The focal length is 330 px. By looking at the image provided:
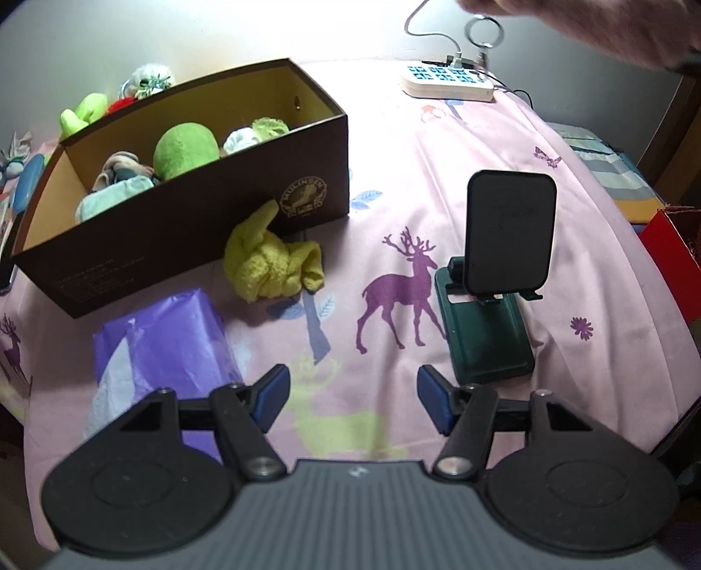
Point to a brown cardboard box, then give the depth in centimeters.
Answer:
(246, 205), 24.6 centimeters

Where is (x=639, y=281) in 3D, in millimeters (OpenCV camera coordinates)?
(345, -13, 296)

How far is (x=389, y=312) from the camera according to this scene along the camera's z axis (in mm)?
262

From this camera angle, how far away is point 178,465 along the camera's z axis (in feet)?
0.176

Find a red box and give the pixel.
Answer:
[675, 259]

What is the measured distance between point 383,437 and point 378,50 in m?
0.720

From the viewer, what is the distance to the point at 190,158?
0.929ft

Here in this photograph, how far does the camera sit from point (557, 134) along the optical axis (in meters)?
0.454

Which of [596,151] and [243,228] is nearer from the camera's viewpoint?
[243,228]

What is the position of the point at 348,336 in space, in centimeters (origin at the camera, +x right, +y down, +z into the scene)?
(-1.0, 3.5, 25.5)

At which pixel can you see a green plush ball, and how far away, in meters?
(186, 148), 0.284 meters

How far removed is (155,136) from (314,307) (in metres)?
0.316

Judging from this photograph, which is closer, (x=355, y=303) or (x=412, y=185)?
(x=355, y=303)

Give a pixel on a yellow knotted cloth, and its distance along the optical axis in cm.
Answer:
[272,259], 24.1 cm

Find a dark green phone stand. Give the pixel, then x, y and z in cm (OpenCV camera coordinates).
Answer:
(495,316), at (11.4, 2.1, 26.2)

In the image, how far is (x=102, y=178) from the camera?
10.48 inches

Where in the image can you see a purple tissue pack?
[161, 342]

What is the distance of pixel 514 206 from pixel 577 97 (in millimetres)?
945

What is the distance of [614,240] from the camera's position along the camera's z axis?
1.053 ft

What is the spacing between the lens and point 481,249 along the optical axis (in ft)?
0.665

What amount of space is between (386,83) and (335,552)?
634 mm

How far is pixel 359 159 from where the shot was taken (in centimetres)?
37.7
